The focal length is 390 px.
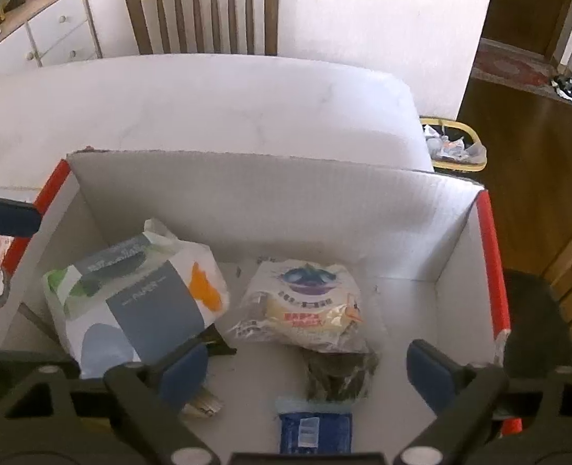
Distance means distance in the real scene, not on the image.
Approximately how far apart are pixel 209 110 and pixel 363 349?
0.324 m

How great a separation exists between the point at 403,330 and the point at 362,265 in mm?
54

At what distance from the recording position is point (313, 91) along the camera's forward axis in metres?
0.448

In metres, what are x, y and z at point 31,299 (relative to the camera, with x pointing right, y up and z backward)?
(-0.153, -0.036, -0.196)

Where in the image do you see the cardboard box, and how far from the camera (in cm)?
(264, 189), 23.2 cm

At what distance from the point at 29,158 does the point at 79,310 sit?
1.085ft

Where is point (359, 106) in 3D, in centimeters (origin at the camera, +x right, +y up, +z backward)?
(8.2, 14.6, -42.9)

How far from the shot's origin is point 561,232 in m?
1.218

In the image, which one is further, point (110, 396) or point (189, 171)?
point (189, 171)

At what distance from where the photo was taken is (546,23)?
181.7 centimetres

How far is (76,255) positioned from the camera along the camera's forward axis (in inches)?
9.52

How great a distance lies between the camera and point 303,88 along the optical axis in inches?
17.79

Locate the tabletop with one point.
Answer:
(212,101)

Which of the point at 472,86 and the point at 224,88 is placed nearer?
the point at 224,88

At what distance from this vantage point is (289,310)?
21.6 cm

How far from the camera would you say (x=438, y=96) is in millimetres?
1115

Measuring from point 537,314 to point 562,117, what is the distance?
173.2cm

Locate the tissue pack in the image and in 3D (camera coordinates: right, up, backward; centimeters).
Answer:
[134,300], at (-7.9, -3.4, -19.1)

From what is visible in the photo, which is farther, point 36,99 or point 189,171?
point 36,99

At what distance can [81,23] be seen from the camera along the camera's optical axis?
1016mm
